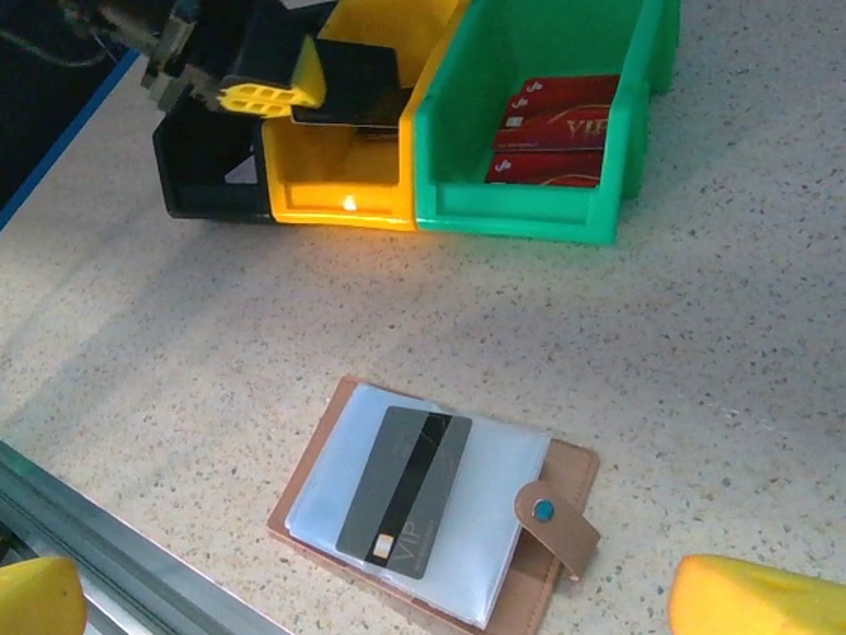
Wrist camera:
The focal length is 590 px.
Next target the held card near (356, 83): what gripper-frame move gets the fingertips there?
left by 9 millimetres, up by 69 millimetres, forward by 366 millimetres
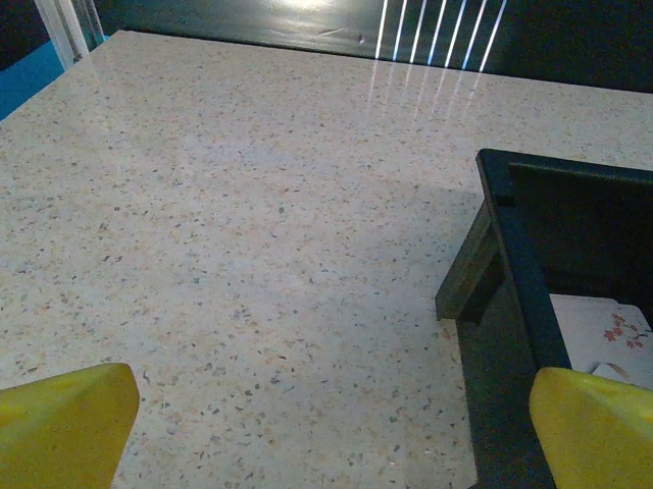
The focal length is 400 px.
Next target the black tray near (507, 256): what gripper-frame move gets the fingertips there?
right by 54 millimetres, up by 13 millimetres, forward by 42 millimetres
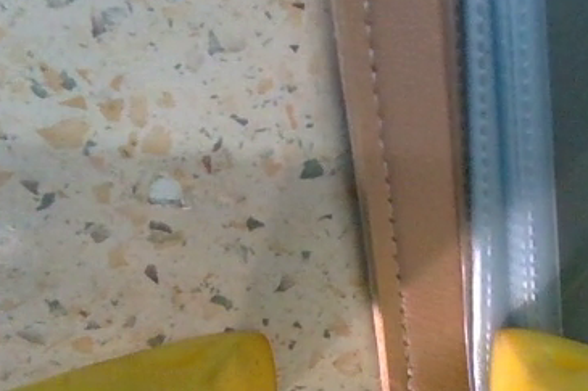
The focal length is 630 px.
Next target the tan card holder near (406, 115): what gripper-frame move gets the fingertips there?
right by 4 millimetres, up by 38 millimetres, forward by 5 millimetres
